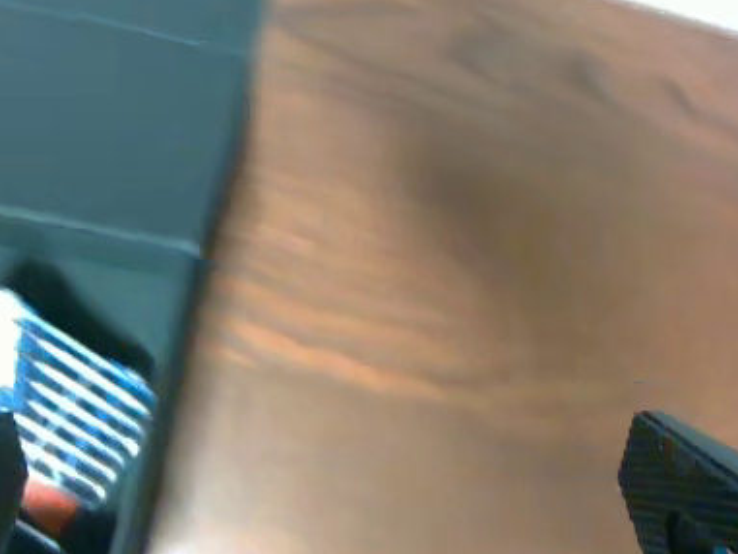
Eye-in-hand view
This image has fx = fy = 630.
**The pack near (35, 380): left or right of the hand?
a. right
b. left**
b. left

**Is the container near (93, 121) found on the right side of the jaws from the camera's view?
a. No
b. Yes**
a. No

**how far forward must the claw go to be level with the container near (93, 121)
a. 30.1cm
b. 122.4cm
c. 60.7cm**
a. 30.1cm

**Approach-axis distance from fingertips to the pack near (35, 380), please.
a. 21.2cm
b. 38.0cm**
a. 21.2cm

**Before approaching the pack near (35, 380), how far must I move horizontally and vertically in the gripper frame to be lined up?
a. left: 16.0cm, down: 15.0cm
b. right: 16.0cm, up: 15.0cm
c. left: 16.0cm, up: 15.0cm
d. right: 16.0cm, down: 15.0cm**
a. left: 16.0cm, down: 15.0cm

